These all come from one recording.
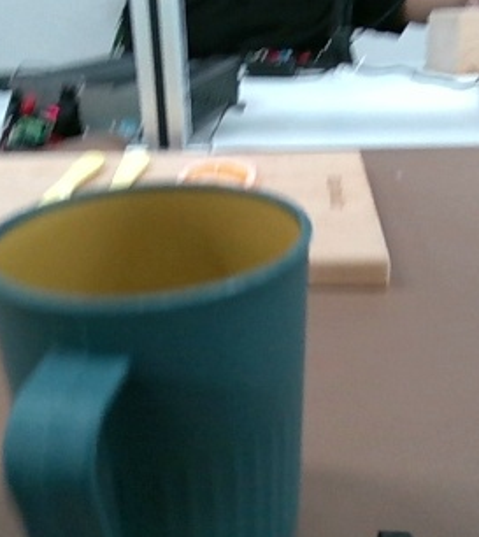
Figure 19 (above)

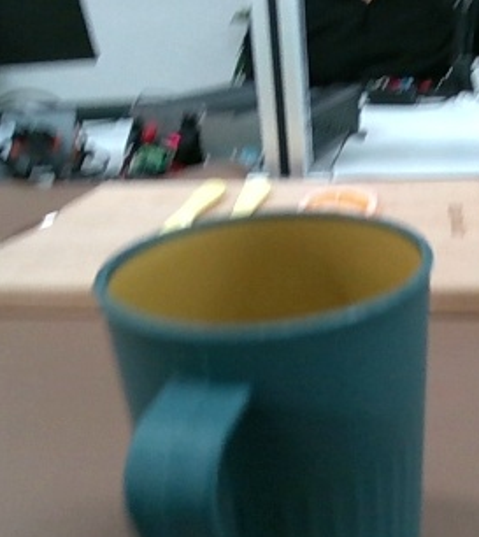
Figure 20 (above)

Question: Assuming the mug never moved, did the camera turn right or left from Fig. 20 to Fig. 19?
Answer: right

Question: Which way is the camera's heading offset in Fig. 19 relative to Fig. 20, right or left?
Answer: right

